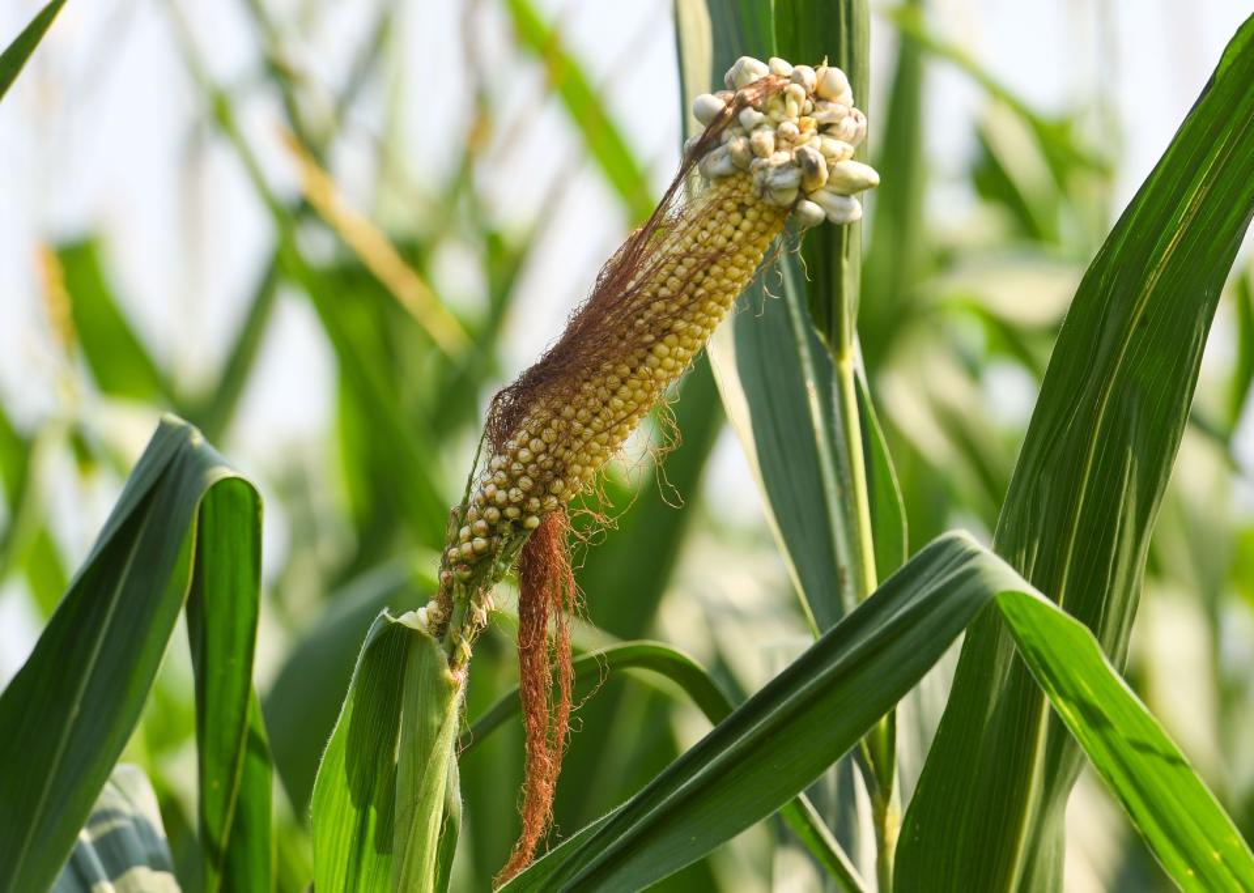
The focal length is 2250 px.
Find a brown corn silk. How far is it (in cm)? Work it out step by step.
Position in the image: (539, 676)
Opposite edges: (521, 870), (555, 511)
Apparent size = √((555 − 521)² + (870 − 511)²) = 361 px
True size ≈ 10.2 cm
Distance from the camera = focal length × true size ÷ apparent size = 2250 × 10.2 ÷ 361 = 63.6 cm
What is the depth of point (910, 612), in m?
0.547
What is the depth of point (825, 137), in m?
0.596
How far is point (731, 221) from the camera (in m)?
0.587
